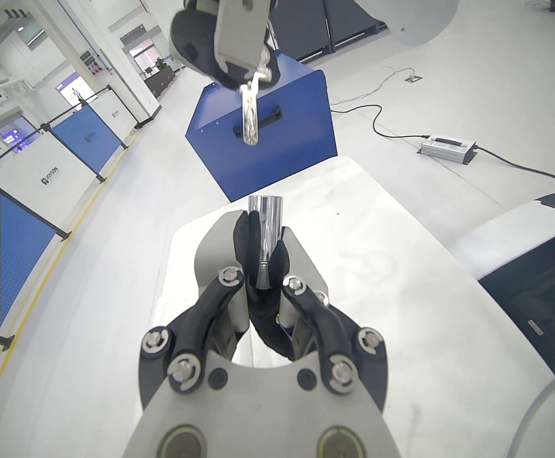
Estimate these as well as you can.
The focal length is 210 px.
closer one? the key located at (249, 119) / the surface at (86, 433) The key located at (249, 119)
what depth is the white table located at (368, 269) at 37.2 centimetres
Please tell me the depth of the surface at (115, 329) as seen from the camera. 133.5 centimetres
Of the blue box located at (265, 143) and the surface at (256, 230), which lies nearer to the camera? The surface at (256, 230)
